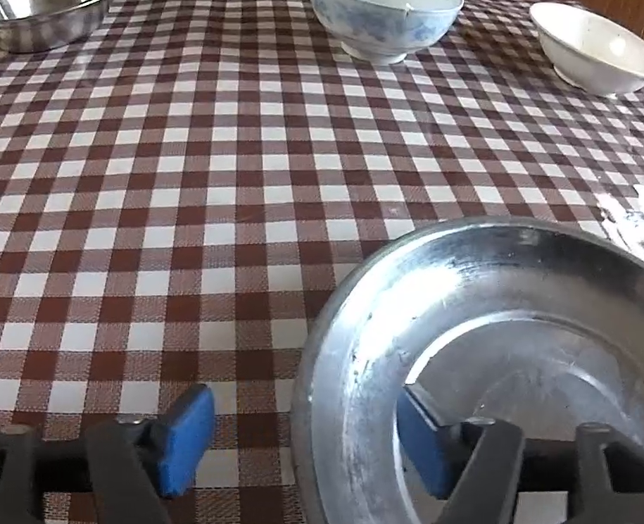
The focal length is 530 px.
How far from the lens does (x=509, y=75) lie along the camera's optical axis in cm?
43.7

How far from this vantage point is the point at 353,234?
260 millimetres

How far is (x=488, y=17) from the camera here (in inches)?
21.16

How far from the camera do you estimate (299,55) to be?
40.5 cm

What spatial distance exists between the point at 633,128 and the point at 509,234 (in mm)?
291

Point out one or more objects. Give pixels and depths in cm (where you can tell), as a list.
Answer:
- blue-patterned bowl [382,5]
- steel bowl [41,3]: 42.5 cm
- steel plate [533,379]: 19.4 cm
- plain white bowl [597,49]

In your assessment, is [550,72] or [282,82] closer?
[282,82]

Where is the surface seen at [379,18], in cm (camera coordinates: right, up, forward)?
(4.3, 17.6, 34.9)

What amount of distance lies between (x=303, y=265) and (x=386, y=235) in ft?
0.153

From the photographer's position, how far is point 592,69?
40.4 cm

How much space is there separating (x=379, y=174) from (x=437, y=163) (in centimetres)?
4.2

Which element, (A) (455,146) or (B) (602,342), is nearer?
(B) (602,342)

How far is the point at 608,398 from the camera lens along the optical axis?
19.1cm

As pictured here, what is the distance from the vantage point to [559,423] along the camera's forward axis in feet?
0.589

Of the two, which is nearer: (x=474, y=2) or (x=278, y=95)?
(x=278, y=95)

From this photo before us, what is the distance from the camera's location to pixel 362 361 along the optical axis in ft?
0.605

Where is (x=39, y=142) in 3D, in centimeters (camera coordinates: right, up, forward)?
(-18.1, 7.8, 29.7)

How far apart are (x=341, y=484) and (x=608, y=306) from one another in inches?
6.21
